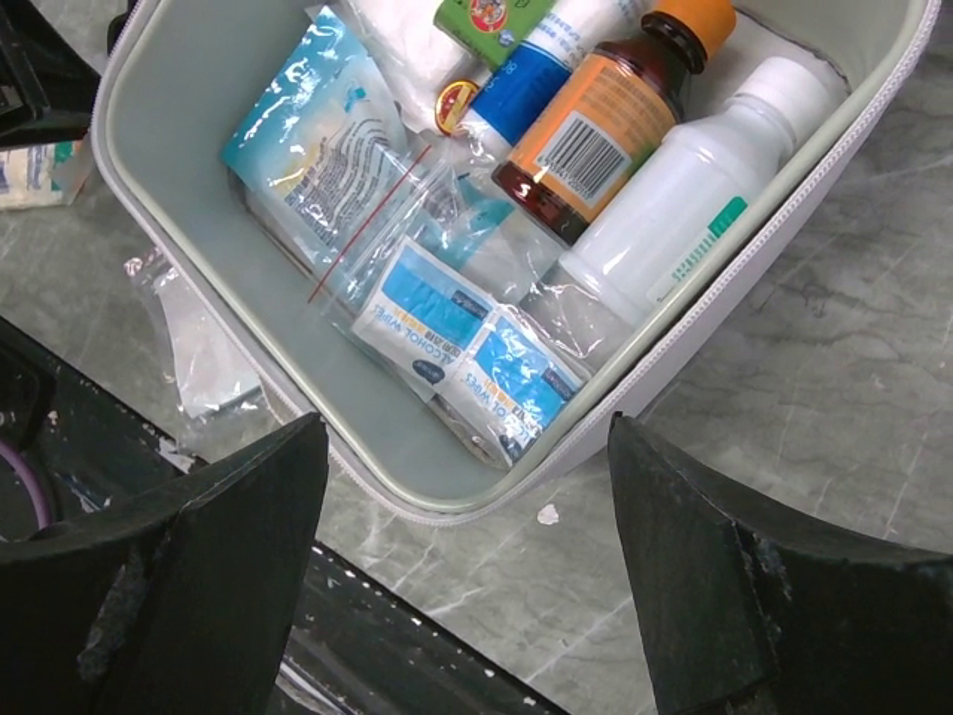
What is the Euclidean distance from the gripper fingertips to the green box @ [487, 29] in centimetres? Round it.

around 18 centimeters

